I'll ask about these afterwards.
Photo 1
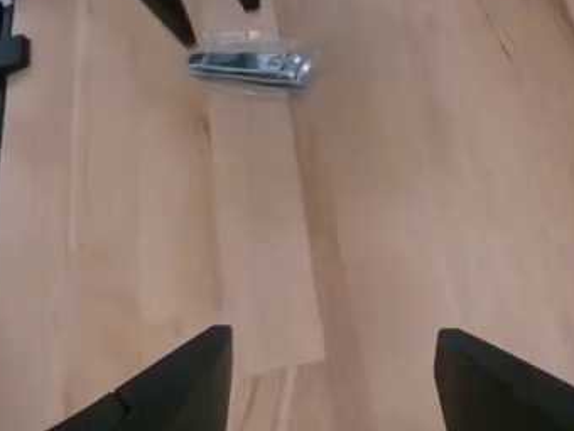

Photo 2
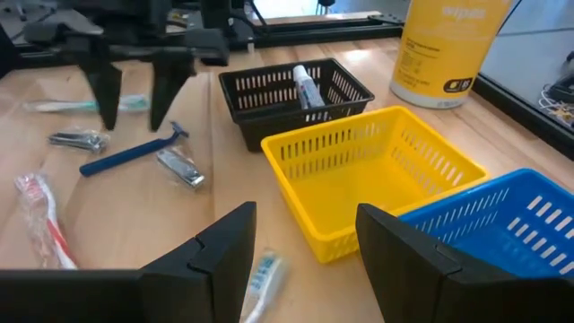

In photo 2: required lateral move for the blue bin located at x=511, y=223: right
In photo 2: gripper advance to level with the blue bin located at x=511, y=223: 11 cm
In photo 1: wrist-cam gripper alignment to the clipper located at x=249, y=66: 3 cm left, 5 cm up
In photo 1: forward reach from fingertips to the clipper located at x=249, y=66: 22 cm
